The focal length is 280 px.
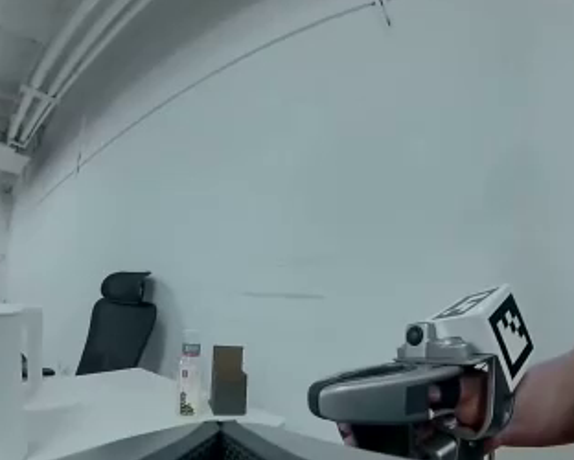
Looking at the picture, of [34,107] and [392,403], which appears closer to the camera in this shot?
[392,403]

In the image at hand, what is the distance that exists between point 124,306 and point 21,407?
3.097ft

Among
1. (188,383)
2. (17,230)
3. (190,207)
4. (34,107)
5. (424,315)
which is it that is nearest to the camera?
(188,383)

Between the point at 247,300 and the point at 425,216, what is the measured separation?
0.639 m

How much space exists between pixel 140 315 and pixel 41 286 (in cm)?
226.7

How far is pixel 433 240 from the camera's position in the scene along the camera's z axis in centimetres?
76.0

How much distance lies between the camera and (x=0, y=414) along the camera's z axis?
0.194m

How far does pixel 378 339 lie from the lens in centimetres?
75.5

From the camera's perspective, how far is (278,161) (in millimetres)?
1054

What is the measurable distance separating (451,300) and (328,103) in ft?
2.463

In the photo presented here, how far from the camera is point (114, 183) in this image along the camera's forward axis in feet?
5.427

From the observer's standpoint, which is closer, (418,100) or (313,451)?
(313,451)

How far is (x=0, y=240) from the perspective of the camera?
3.738m

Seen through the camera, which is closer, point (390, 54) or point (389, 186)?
point (389, 186)

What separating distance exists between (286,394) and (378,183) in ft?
2.401

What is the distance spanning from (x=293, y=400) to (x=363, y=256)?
50.9 cm

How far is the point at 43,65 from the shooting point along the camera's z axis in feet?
5.187

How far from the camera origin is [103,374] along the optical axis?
0.700m

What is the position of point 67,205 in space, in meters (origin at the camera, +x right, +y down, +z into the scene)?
(-2.000, -0.318, 2.093)

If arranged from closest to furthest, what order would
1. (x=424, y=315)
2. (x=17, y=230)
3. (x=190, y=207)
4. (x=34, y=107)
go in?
1. (x=424, y=315)
2. (x=190, y=207)
3. (x=34, y=107)
4. (x=17, y=230)

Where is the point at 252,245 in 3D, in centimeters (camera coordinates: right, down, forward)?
(-12.3, 5.6, 102.2)

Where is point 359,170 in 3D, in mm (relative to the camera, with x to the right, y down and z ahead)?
(230, -189, 903)

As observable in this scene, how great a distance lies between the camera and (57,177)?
2.424 metres
